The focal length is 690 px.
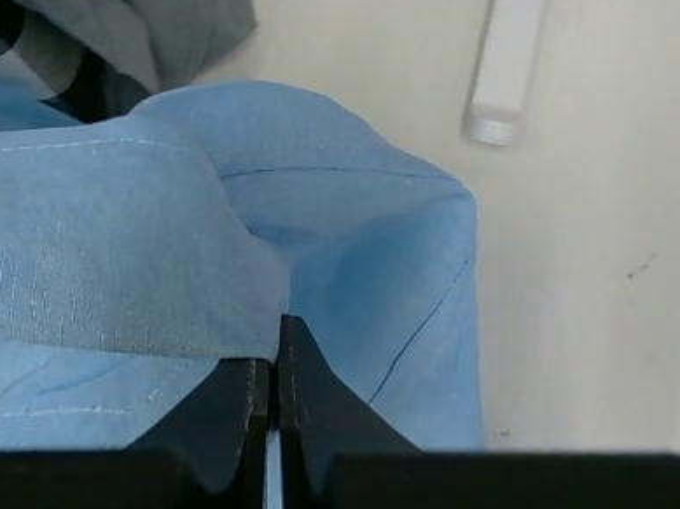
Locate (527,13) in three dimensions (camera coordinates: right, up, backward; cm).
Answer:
(11.4, 14.8, -42.6)

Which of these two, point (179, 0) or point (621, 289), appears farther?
point (621, 289)

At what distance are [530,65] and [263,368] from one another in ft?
1.18

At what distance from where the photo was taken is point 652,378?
0.42 metres

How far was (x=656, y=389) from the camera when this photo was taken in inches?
16.50

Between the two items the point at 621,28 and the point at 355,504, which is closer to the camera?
the point at 355,504

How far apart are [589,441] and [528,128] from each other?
0.19m

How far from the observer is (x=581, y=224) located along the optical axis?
1.411 feet

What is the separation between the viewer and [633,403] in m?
0.42

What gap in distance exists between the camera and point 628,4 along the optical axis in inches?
17.92

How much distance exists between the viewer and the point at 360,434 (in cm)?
8.3

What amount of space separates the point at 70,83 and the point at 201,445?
272mm

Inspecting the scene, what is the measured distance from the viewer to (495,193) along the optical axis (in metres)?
0.43

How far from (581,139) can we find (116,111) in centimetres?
28.2

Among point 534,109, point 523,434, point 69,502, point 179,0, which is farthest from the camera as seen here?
point 534,109

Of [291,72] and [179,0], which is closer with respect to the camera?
[179,0]

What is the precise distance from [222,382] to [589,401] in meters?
0.36

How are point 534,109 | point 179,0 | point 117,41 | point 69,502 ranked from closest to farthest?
point 69,502, point 117,41, point 179,0, point 534,109

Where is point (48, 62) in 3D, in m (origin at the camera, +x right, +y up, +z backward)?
(-0.130, 0.085, -0.291)

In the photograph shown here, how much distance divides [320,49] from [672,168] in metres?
0.23

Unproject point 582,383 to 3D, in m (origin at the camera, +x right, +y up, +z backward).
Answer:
(0.142, -0.076, -0.416)

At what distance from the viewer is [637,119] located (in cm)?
44.4

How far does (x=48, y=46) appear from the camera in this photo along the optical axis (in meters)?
0.29
